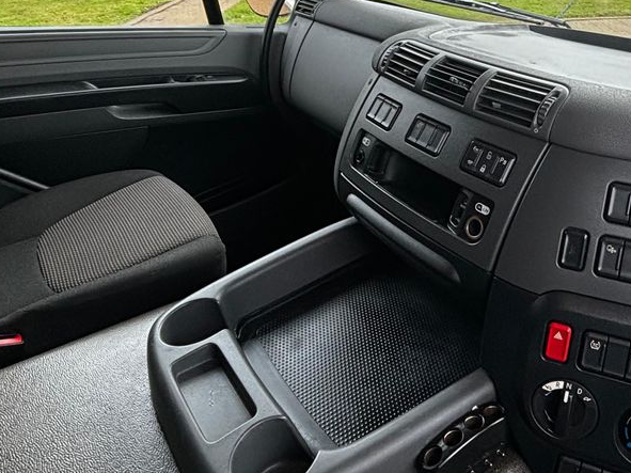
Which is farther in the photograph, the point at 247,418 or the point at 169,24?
the point at 169,24

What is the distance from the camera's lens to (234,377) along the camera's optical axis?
1231mm

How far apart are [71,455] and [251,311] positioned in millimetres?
396

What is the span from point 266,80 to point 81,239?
1.13 m

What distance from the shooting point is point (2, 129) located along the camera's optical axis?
2.34 meters

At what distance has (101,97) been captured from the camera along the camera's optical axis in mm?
2400

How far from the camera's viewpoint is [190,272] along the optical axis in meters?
1.67

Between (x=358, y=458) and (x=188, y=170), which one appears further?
(x=188, y=170)

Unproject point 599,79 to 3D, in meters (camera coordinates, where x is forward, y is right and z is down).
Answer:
(1.06, 0.57, -0.31)

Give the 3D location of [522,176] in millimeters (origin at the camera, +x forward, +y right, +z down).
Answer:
(1006, 374, -106)

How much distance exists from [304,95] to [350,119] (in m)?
0.72

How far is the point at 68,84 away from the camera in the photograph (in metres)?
2.38

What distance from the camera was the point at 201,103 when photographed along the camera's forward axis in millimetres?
2526

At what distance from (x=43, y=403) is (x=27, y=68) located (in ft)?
4.63

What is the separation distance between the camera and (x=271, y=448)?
1112 mm

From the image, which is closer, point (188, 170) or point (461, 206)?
point (461, 206)

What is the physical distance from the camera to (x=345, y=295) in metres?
1.46

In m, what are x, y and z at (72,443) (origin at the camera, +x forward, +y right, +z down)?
(1.29, -0.43, 0.37)

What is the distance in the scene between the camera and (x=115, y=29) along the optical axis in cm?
249

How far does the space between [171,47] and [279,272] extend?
1457mm

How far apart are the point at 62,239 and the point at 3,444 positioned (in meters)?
0.62

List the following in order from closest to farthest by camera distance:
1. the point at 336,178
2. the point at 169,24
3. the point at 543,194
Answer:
the point at 543,194 < the point at 336,178 < the point at 169,24

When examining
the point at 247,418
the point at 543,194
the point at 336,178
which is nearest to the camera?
the point at 543,194
